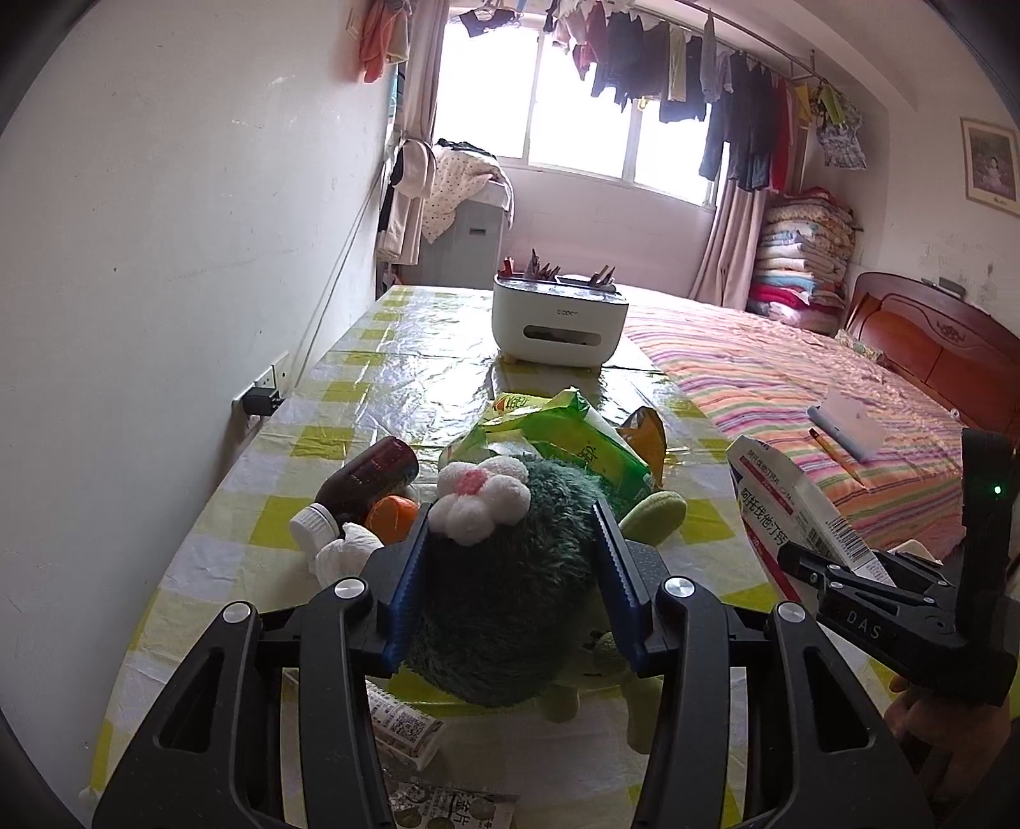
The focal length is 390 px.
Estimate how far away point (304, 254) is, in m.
0.815
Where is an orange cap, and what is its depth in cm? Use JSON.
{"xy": [393, 517], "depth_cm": 24.2}
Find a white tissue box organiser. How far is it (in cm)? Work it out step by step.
Location: (558, 319)
Edge pixels: (491, 315), (621, 335)
Apparent span = √((621 - 491)² + (335 - 315)²) = 132 px
Actual span ≈ 19.4 cm
Distance = focal length × actual span / apparent span = 390 × 19.4 / 132 = 57.3 cm
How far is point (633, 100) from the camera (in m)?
1.790
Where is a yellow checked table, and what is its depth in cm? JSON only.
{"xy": [383, 383], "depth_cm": 47.7}
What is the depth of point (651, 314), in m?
1.059
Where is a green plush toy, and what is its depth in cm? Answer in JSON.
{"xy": [504, 574], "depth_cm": 9.6}
